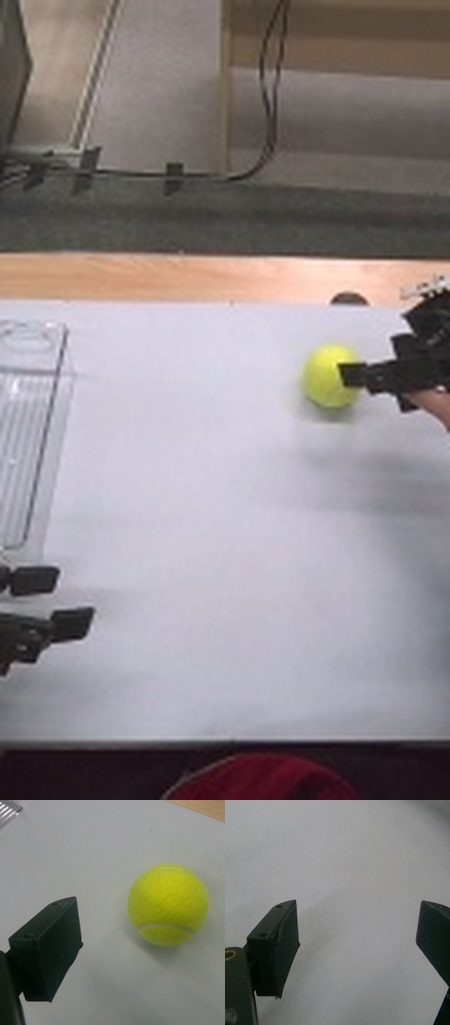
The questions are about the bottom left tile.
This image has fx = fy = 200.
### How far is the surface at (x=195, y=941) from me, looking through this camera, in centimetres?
18 centimetres.

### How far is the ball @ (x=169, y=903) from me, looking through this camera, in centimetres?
14 centimetres.

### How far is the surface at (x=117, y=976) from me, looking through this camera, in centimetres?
19 centimetres.

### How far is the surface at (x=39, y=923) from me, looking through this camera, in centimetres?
8 centimetres.

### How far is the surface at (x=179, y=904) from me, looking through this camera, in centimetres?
14 centimetres.

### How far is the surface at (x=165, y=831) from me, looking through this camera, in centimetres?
24 centimetres.

